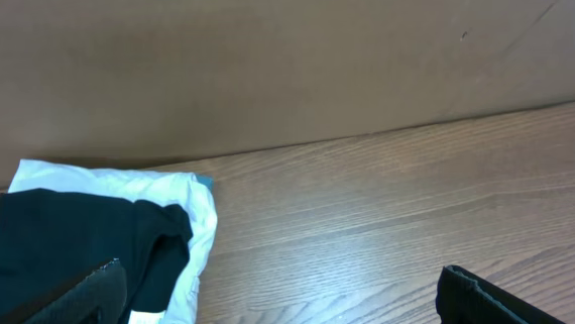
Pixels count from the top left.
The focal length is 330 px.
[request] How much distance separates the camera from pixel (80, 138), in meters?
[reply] ~0.437 metres
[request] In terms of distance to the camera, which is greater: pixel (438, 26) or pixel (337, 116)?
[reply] pixel (337, 116)
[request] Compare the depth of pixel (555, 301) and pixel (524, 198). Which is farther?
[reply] pixel (524, 198)
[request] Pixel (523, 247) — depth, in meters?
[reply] ~0.525 metres
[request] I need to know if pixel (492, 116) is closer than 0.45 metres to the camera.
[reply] no
